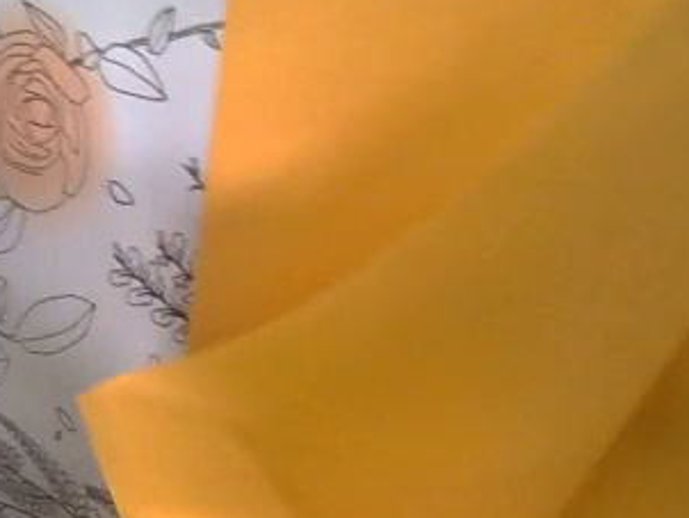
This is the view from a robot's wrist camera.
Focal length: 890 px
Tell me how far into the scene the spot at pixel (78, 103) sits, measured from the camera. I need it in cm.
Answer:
Somewhere near 11.8 centimeters.
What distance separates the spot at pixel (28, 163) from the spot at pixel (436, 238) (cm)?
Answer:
6.6 centimeters
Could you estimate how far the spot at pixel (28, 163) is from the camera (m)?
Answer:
Estimated at 0.126 meters.
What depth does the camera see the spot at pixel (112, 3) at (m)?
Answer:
It's about 0.111 meters away.
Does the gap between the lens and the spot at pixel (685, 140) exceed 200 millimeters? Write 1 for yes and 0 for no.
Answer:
0
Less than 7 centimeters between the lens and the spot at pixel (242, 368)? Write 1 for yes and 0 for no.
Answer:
0
